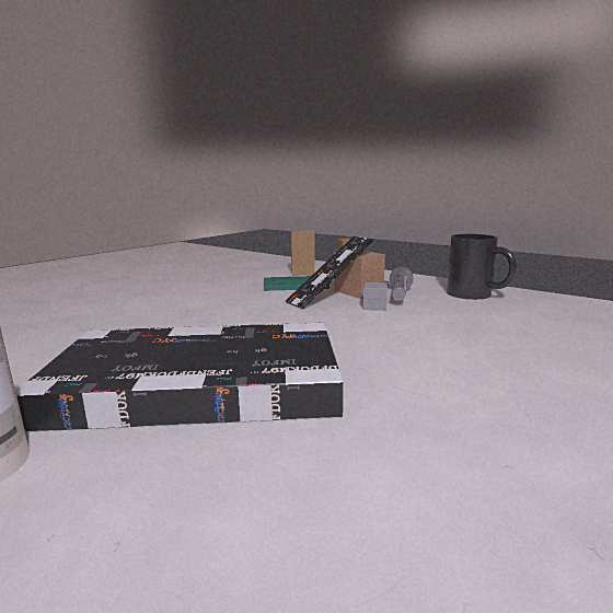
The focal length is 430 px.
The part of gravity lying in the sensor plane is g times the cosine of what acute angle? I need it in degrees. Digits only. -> 17
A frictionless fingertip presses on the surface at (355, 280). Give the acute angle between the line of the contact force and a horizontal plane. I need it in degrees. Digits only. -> 0
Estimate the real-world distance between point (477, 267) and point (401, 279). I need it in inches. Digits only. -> 4.4
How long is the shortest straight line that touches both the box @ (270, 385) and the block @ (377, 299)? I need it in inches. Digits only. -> 6.1
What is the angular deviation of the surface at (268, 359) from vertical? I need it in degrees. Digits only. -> 90
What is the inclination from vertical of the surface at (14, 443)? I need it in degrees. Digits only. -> 1
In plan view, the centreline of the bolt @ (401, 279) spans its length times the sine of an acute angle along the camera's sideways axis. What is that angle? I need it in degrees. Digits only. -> 14
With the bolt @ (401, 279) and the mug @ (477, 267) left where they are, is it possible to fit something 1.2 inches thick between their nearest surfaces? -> yes
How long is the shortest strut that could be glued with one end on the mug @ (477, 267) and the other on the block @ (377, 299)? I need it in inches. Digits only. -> 4.5
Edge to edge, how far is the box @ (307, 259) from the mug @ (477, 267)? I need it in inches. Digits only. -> 9.7
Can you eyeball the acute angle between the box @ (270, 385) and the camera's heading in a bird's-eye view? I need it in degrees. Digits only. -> 86
